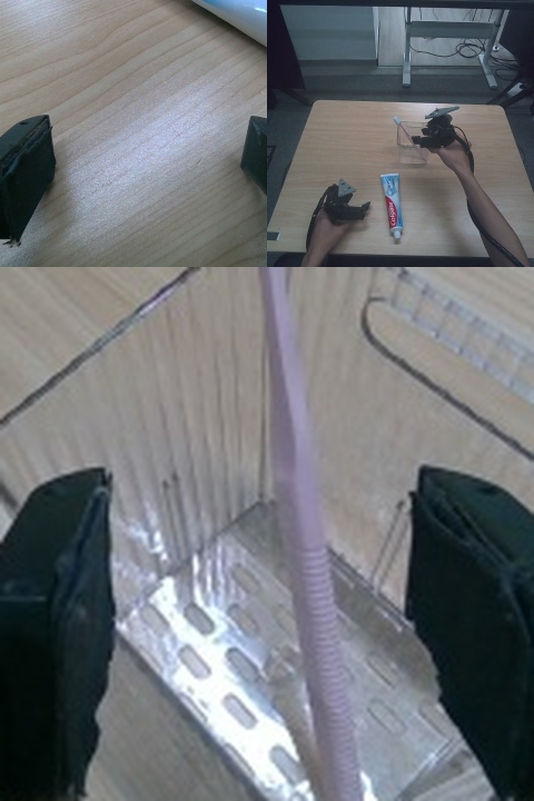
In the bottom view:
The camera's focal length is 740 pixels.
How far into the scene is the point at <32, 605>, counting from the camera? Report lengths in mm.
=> The camera is 71 millimeters from the point at <32, 605>.
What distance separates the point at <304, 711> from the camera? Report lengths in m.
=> About 0.227 meters.
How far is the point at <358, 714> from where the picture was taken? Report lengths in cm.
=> The point at <358, 714> sits about 22.5 centimeters away.
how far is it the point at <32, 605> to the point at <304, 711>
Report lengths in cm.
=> Just about 16.6 centimeters.
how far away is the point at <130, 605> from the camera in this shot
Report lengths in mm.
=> Its depth is about 236 millimeters.
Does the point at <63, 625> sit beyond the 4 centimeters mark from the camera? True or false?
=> true
